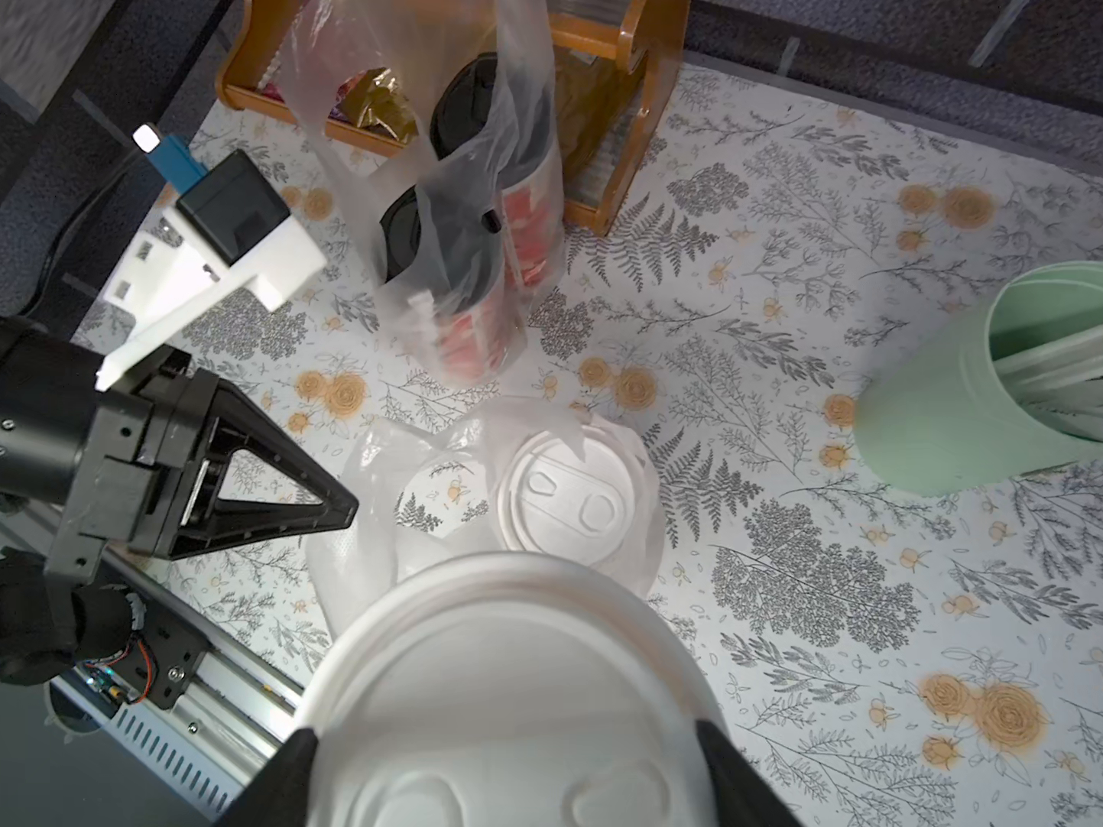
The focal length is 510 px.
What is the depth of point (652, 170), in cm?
52.4
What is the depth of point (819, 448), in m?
0.445
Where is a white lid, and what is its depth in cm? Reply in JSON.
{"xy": [507, 698], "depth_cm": 9.3}
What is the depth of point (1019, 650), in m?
0.392
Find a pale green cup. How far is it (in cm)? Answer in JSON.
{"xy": [945, 434], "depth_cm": 34.3}
